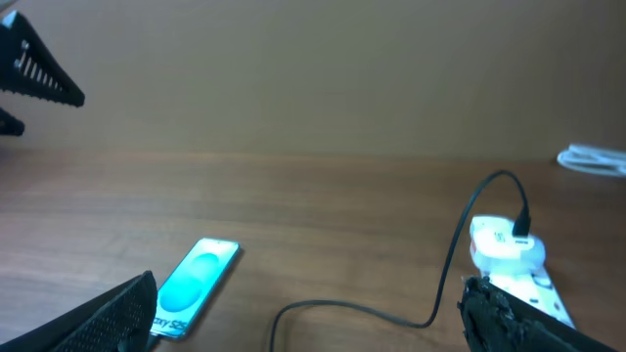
Input: Distance between end-effector fingertips and the phone at (x=186, y=291) in cm? Number only.
Output: 34.3
